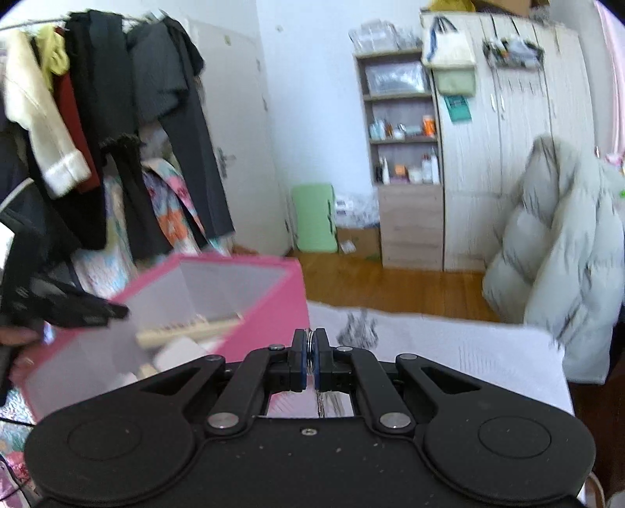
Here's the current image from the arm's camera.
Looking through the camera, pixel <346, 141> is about 2.05 m away.
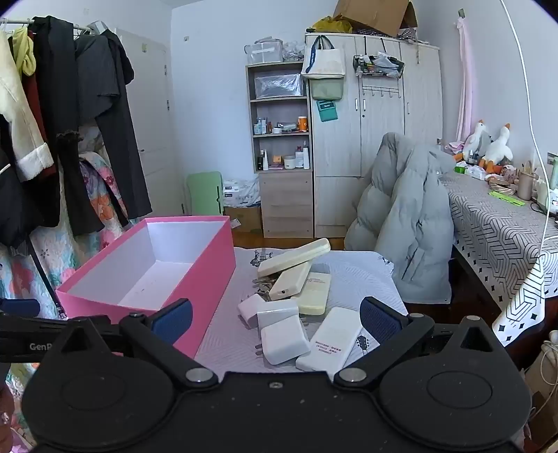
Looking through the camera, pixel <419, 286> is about 0.89 m away.
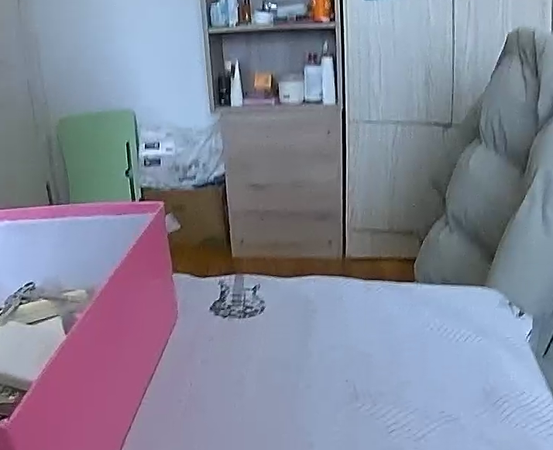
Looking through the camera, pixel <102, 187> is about 2.59 m away.
